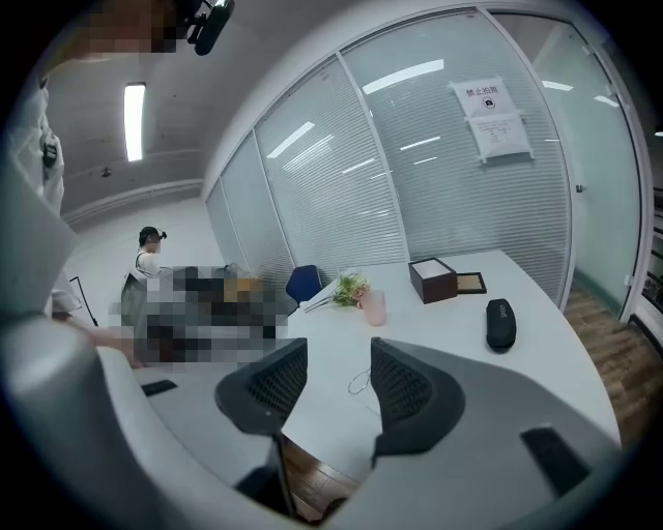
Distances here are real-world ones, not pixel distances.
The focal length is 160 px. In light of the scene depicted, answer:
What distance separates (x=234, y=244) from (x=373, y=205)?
2251 mm

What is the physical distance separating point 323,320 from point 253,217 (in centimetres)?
163.0

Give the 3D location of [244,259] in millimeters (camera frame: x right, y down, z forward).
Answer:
(-1361, -60, 2188)

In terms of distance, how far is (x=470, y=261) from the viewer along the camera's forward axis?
64.2cm

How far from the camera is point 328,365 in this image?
381 millimetres

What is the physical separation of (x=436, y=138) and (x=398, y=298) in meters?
0.872

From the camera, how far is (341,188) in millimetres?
1027

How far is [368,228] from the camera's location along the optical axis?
3.373 ft

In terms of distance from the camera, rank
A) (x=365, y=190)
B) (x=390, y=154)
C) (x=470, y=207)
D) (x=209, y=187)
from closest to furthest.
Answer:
1. (x=470, y=207)
2. (x=390, y=154)
3. (x=365, y=190)
4. (x=209, y=187)

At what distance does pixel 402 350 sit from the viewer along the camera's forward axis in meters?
0.076

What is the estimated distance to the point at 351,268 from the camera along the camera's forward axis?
1.154 m

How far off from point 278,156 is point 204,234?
247.5cm

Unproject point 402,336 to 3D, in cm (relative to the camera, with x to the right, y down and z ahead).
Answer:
(19.0, 20.7, 39.7)

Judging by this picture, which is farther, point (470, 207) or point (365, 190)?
point (365, 190)

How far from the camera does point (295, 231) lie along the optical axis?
140.5 centimetres

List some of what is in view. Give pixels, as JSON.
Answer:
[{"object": "glasses", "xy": [359, 379]}]

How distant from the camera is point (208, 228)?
259.3cm

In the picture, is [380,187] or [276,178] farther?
[276,178]
